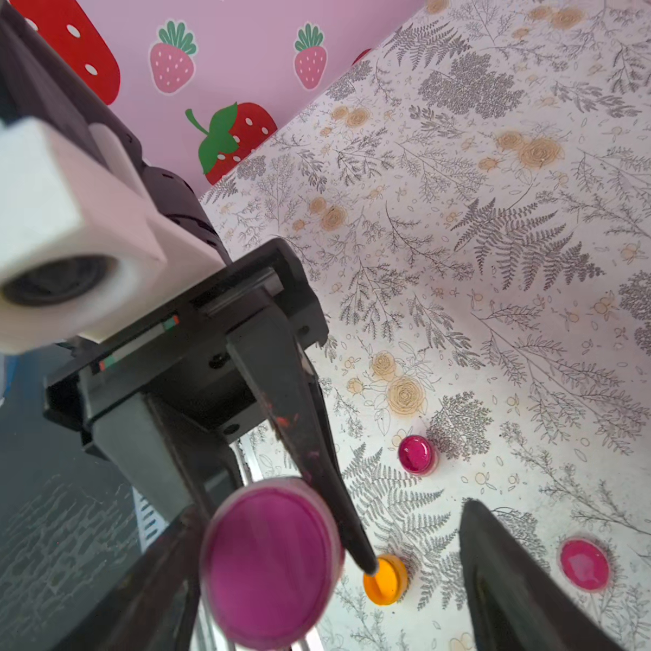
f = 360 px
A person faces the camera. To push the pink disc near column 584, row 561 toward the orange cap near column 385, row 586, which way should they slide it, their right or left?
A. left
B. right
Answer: B
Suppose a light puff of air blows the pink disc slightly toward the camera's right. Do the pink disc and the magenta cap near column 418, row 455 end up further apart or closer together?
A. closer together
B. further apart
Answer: B
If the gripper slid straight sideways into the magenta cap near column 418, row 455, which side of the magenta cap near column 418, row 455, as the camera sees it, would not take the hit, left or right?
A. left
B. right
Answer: B
